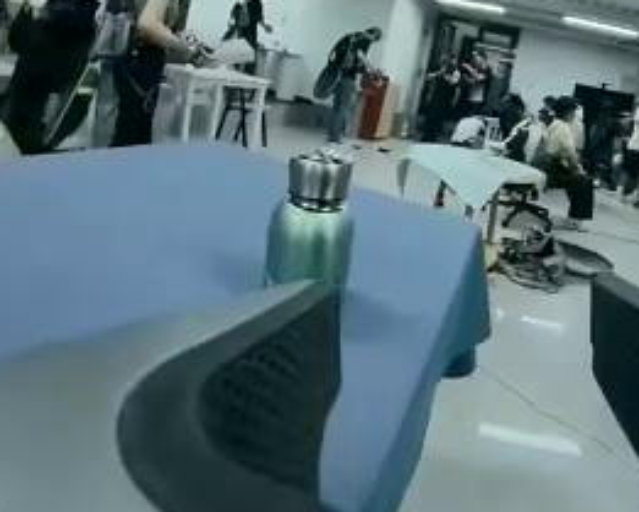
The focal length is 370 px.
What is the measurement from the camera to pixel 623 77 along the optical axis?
321.0 cm

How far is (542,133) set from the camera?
2.621 m

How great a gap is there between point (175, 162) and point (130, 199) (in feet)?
0.573

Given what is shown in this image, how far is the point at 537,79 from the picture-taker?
3.790 meters

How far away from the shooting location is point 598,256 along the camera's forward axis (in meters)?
2.248

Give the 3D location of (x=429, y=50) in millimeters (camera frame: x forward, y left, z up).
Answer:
(4238, -1340, 2676)

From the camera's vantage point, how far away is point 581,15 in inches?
117.77

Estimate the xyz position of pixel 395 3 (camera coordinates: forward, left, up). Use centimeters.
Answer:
(379.7, -75.5, 304.6)

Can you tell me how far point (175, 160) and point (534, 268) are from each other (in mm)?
2139

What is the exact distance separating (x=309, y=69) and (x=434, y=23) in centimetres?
185.9

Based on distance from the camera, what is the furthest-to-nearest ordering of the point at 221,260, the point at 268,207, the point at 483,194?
the point at 483,194, the point at 268,207, the point at 221,260

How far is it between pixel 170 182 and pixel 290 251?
1.106ft

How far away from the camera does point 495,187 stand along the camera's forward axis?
1193 millimetres

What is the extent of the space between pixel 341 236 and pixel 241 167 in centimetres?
42.8

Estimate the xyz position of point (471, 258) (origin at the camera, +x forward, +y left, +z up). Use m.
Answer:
(0.505, -0.206, -0.013)

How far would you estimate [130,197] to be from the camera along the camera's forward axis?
1.662ft

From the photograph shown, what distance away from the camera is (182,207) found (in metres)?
0.513

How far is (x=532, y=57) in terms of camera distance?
3.689 metres

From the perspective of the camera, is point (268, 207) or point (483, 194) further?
point (483, 194)

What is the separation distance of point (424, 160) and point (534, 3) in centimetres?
389.8

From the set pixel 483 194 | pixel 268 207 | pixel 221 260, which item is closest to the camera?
pixel 221 260

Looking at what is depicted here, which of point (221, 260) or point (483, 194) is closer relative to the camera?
point (221, 260)
